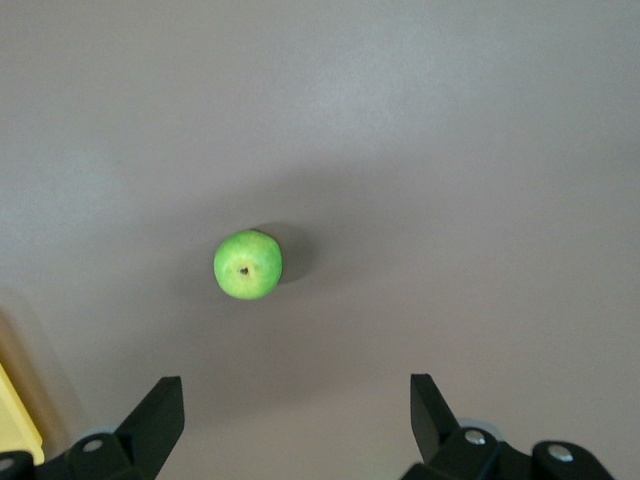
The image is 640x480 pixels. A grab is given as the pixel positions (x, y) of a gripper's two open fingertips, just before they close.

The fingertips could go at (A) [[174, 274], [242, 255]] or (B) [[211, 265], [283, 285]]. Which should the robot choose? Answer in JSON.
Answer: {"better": "B", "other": "finger_hits_object"}

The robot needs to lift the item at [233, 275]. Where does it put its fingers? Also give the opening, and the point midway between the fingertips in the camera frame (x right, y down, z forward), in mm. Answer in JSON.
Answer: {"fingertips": [[216, 243], [281, 282]], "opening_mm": 90, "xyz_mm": [-86, 26, 458]}

